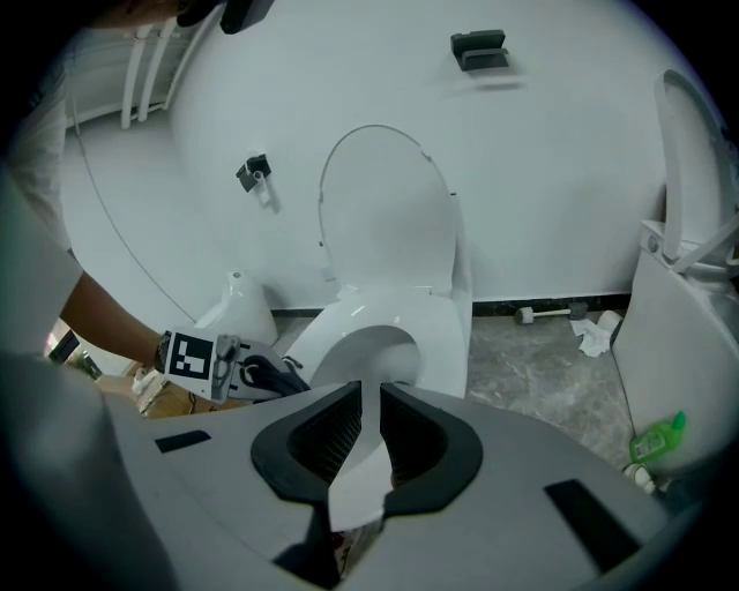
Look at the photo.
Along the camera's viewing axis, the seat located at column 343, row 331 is 408 millimetres out.
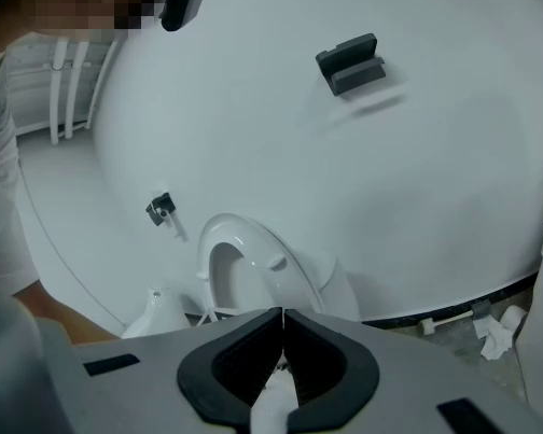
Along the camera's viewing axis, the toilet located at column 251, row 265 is 352 millimetres out.
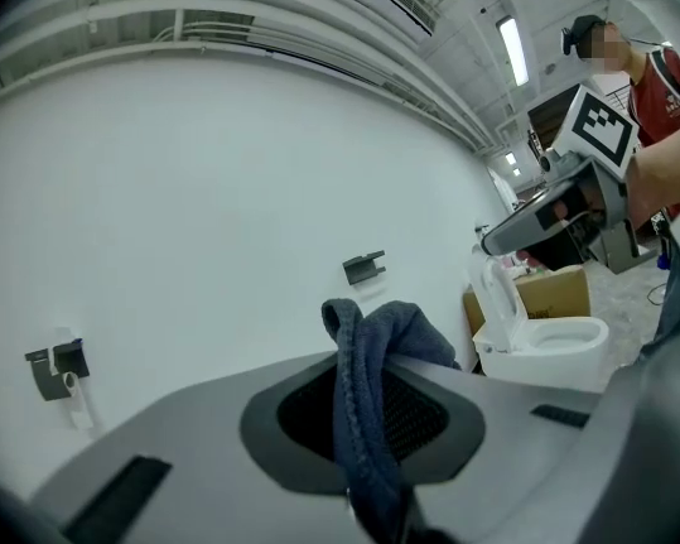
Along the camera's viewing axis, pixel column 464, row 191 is 1882 millimetres out.
